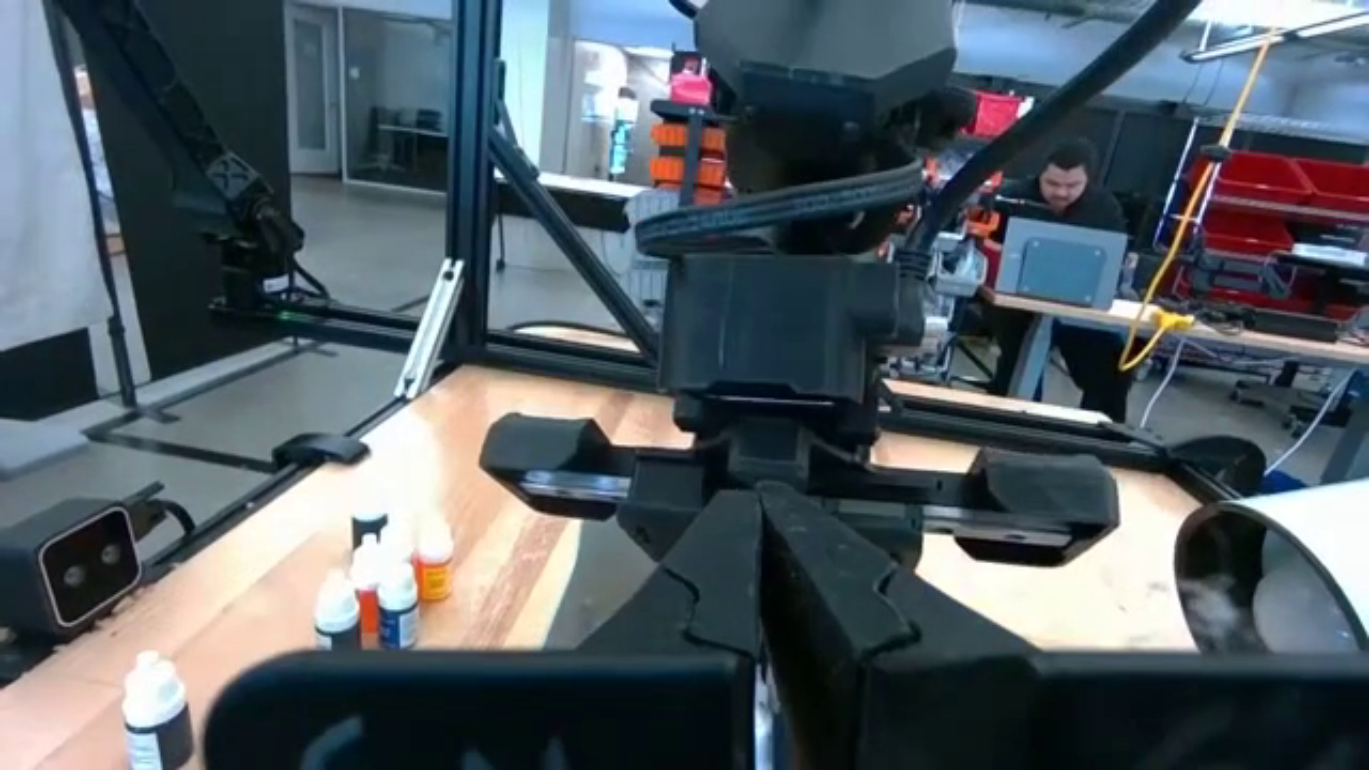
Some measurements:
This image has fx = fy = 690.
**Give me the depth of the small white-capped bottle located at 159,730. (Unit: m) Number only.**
0.250

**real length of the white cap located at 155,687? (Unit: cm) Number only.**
2.5

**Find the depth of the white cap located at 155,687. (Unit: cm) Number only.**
24.8

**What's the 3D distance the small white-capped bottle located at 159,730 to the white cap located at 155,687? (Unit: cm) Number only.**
1.7

